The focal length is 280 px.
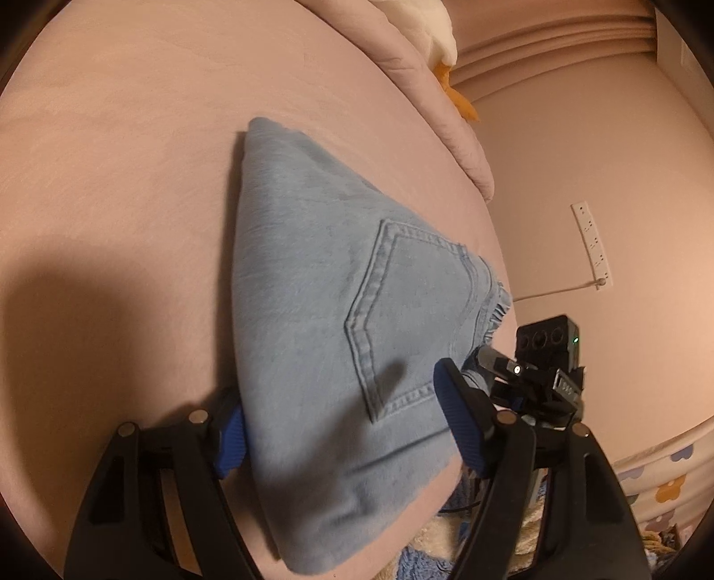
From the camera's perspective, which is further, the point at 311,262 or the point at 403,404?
the point at 403,404

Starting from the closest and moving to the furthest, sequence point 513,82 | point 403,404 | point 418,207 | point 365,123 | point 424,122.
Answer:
point 403,404 < point 365,123 < point 418,207 < point 424,122 < point 513,82

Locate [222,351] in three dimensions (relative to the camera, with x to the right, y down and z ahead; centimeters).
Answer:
(-5.6, 2.4, 10.3)

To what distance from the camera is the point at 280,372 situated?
3.49 inches

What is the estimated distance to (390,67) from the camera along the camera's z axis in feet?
1.250

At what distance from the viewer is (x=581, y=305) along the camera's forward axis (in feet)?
2.950

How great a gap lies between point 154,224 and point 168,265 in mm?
19

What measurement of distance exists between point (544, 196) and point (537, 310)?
0.550m

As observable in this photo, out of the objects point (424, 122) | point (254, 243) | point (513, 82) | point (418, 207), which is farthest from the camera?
point (513, 82)

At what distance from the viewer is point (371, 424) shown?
0.112 m

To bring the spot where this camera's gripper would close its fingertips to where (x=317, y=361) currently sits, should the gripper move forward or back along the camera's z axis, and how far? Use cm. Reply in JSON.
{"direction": "back", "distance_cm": 3.2}

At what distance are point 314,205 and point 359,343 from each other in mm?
61

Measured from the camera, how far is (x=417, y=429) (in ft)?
0.429

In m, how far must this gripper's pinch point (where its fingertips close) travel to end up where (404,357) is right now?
0.023

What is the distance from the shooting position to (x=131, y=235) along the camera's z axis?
78 millimetres

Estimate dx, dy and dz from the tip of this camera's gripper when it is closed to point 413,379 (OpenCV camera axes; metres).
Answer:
(0.029, 0.010, 0.004)

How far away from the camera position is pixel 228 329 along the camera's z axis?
0.352 ft

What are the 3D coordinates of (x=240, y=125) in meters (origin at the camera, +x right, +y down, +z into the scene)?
(-0.070, -0.100, 0.130)

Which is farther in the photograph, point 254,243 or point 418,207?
point 418,207

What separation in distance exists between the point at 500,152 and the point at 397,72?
1092 mm

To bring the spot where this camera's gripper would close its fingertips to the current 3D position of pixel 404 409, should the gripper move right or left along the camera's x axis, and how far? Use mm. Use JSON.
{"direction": "right", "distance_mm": 24}

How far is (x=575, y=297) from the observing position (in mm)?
918

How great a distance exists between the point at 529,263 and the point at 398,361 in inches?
48.58

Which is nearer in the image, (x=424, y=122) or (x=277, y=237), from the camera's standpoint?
(x=277, y=237)

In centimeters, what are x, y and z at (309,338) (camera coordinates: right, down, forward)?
(-1.7, 1.7, 9.8)

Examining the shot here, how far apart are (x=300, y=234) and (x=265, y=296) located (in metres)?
0.028

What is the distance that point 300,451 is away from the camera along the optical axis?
0.284 feet
